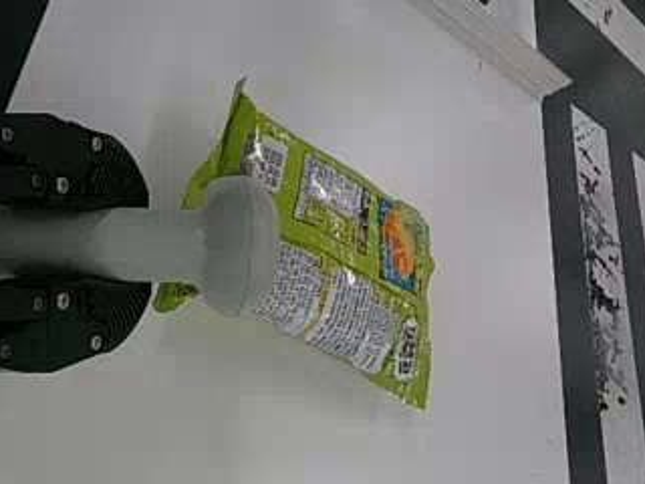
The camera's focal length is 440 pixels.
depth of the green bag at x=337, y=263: 30.1 cm
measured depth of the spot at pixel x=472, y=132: 54.2 cm
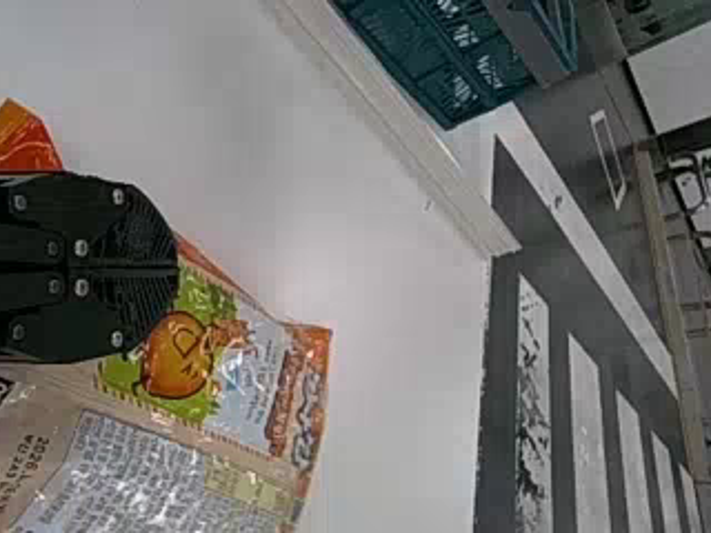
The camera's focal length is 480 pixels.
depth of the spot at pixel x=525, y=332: 264.5 cm
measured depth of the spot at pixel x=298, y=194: 38.8 cm
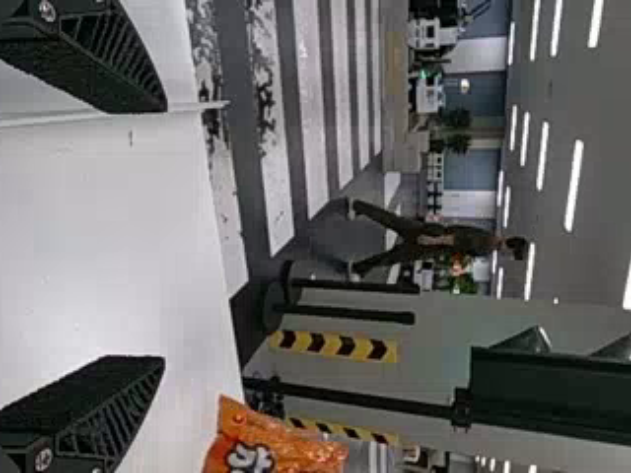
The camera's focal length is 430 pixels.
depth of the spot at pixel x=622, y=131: 415.7 cm
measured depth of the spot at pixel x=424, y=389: 248.0 cm
